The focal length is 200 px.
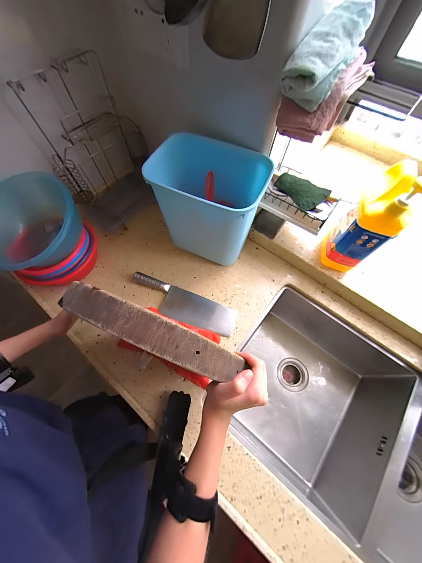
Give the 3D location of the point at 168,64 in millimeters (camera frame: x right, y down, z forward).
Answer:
(-99, -509, 481)

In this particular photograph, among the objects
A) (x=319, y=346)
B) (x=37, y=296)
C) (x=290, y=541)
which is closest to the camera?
(x=290, y=541)

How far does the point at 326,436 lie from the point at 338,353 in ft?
0.88

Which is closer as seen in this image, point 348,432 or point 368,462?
point 368,462

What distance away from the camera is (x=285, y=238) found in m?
0.66

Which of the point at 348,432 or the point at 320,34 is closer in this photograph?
the point at 320,34

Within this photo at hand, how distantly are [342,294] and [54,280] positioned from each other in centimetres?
81.4

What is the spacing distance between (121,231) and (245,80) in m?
0.55

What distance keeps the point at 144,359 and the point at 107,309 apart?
1.148ft

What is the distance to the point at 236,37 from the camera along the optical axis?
36.5 centimetres

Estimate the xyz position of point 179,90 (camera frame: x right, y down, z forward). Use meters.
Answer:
(-0.088, -0.535, 0.576)

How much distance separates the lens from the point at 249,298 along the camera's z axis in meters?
0.62

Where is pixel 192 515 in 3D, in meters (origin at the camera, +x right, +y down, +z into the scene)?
(-0.022, 0.275, 0.242)

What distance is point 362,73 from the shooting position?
367 mm

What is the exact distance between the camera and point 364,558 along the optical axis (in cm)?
40.0

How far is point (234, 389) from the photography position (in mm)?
235

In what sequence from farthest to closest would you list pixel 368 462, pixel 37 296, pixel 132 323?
1. pixel 37 296
2. pixel 368 462
3. pixel 132 323

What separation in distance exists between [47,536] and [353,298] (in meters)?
0.71

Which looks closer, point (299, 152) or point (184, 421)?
point (184, 421)

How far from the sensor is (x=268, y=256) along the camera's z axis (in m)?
0.69

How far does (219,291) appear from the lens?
0.63 metres

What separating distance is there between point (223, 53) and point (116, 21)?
363 mm

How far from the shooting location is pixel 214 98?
0.58 m
